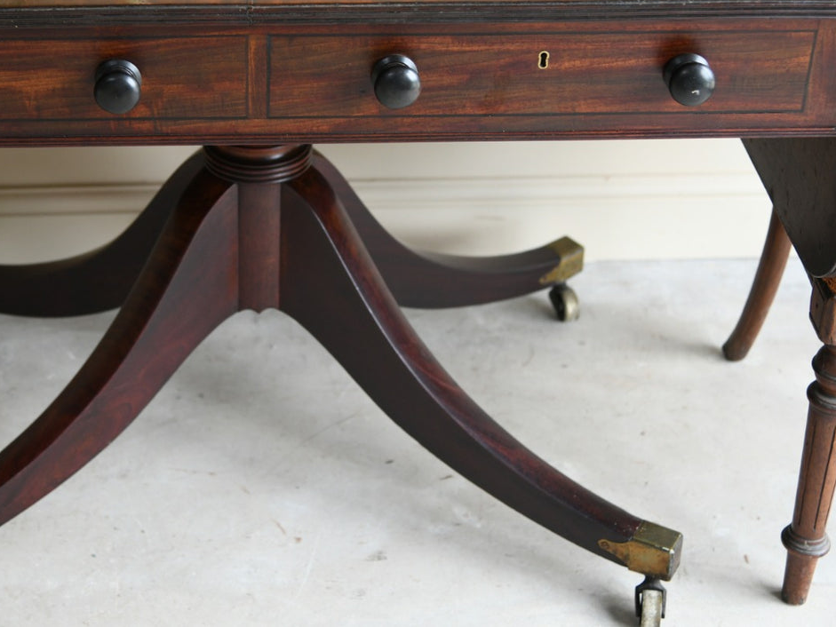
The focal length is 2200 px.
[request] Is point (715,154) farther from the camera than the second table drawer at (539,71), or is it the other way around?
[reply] point (715,154)
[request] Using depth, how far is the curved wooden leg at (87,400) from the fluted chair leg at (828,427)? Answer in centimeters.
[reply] ~63.6 cm
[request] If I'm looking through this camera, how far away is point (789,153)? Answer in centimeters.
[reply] ~179.5 cm
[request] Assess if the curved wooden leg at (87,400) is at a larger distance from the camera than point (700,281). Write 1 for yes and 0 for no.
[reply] 0
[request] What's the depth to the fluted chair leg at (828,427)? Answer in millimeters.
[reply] ~1866 mm
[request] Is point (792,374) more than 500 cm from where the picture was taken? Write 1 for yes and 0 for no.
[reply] 0
